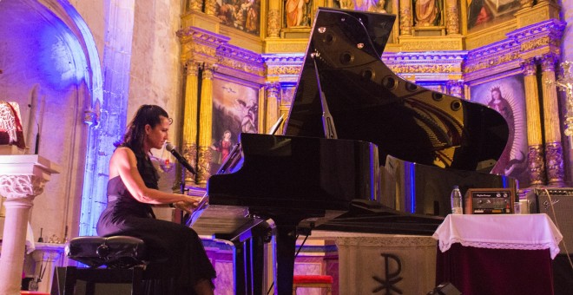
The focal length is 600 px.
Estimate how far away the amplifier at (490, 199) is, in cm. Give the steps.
Edge pixels: (464, 201), (515, 201)
Real span parallel to the image plane ≈ 33.6 cm
Span in pixels = 515 - 464 = 51 px
Distance = focal length × real span / span in pixels = 600 × 33.6 / 51 = 395.3 cm
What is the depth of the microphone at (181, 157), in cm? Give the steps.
Edge pixels: (165, 143), (196, 174)
Real span parallel to the image plane ≈ 26.8 cm
Span in pixels = √((196 - 165)² + (174 - 143)²) = 44 px
Distance = focal length × real span / span in pixels = 600 × 26.8 / 44 = 365.5 cm
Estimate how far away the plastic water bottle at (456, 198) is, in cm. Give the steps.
Edge pixels: (456, 185), (457, 214)
Real span parallel to the image plane ≈ 19.0 cm
Span in pixels = √((457 - 456)² + (214 - 185)²) = 29 px
Distance = focal length × real span / span in pixels = 600 × 19.0 / 29 = 393.1 cm
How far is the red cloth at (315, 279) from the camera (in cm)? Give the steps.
Edge pixels: (293, 279), (332, 279)
Real span parallel to the image plane ≈ 38.3 cm
Span in pixels = 332 - 293 = 39 px
Distance = focal length × real span / span in pixels = 600 × 38.3 / 39 = 589.2 cm
